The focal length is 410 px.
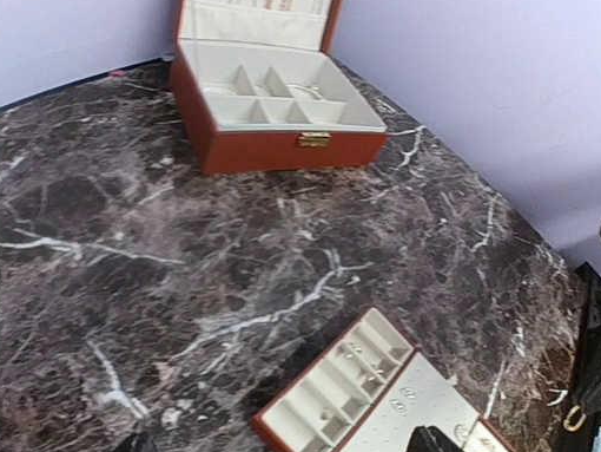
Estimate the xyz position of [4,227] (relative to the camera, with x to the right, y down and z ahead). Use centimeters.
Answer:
(-25.5, -0.1, 28.3)

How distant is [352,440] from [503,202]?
51.4cm

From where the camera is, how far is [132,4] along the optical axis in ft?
1.417

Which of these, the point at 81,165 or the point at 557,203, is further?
the point at 557,203

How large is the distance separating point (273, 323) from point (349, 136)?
0.239 m

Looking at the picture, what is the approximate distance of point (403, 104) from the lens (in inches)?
30.26

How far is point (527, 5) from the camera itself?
53.6 cm

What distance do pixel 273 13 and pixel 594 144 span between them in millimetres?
565

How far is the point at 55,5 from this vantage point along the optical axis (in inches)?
13.68

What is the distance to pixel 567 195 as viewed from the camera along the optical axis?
63.1 cm

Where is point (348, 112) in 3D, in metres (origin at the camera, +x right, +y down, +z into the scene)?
(0.066, -0.154, 0.536)

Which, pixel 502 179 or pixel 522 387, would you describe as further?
pixel 502 179

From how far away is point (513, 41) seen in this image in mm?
582

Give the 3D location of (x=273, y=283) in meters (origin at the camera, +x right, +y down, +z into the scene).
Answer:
(-0.024, 0.052, 0.359)

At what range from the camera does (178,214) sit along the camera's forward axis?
0.366 m

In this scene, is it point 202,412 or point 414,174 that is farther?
point 414,174

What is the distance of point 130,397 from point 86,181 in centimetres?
20.9

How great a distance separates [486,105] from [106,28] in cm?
62.7

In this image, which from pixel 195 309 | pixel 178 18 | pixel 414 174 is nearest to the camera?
pixel 195 309

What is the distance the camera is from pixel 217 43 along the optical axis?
48.1cm

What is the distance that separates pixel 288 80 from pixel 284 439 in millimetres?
474

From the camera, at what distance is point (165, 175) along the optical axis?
15.36 inches

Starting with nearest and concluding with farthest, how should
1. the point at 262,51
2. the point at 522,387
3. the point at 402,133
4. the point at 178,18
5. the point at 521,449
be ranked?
the point at 521,449 → the point at 522,387 → the point at 178,18 → the point at 262,51 → the point at 402,133
